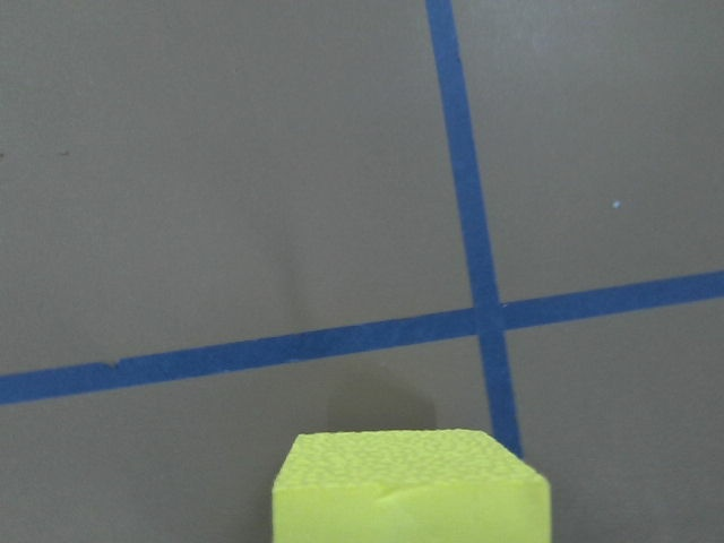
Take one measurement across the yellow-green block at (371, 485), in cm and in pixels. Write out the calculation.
Actual span ≈ 6.1 cm
Endpoints: (273, 485), (549, 485)
Span in pixels = 549 - 273 = 276 px
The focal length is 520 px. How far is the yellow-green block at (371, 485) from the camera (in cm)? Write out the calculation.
Distance = focal length · actual span / span in pixels = 520 · 6.1 / 276 = 11.5 cm
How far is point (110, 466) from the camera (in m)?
0.181
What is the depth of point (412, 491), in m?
0.113
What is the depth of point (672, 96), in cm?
20.9
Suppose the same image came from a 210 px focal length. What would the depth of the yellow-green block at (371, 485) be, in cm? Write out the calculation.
Distance = focal length · actual span / span in pixels = 210 · 6.1 / 276 = 4.6 cm
